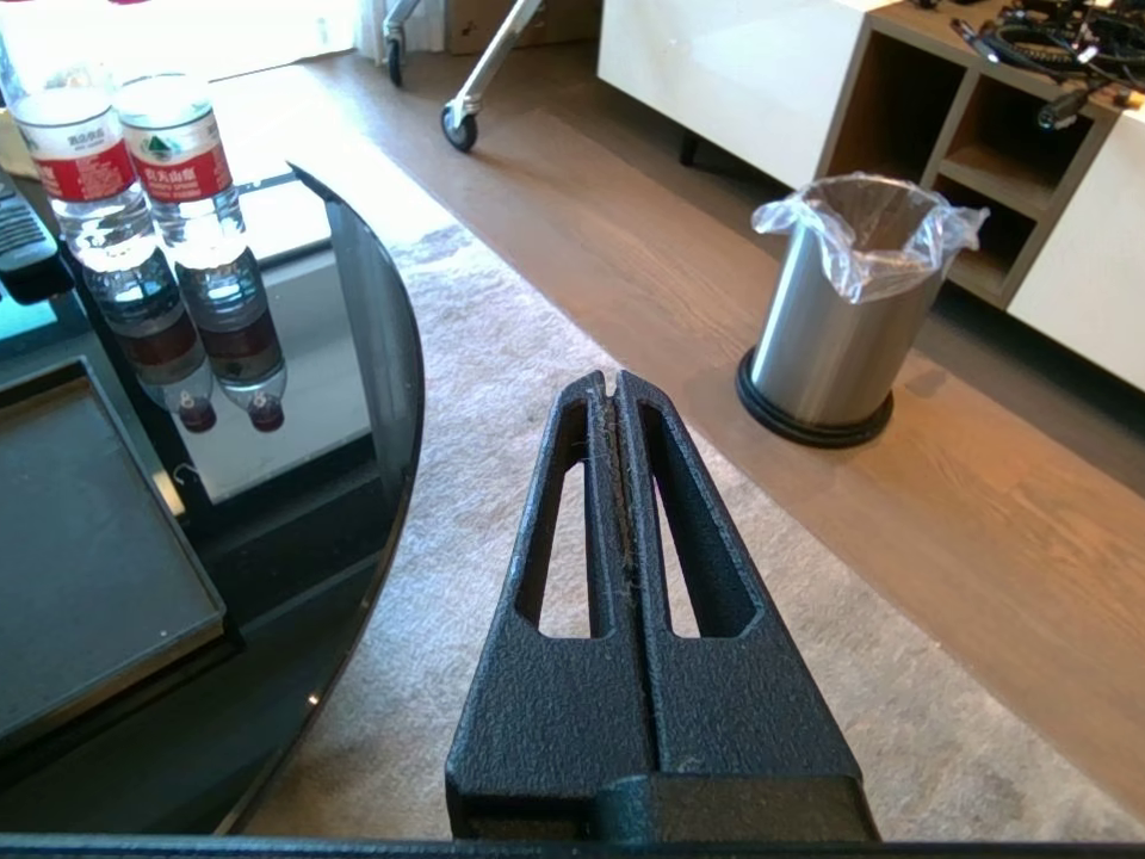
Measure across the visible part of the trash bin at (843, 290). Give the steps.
Real span ≈ 36.6 cm
Opposite edges: (792, 438), (883, 178)
Span in pixels = √((883 - 792)² + (438 - 178)²) = 275 px
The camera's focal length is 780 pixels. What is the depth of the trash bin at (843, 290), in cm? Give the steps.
Distance from the camera = focal length × real span / span in pixels = 780 × 36.6 / 275 = 103.8 cm
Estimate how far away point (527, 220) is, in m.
1.516
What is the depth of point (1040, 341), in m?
1.283
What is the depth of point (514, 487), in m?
1.045
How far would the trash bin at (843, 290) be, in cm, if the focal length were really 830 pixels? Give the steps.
Distance from the camera = focal length × real span / span in pixels = 830 × 36.6 / 275 = 110.5 cm
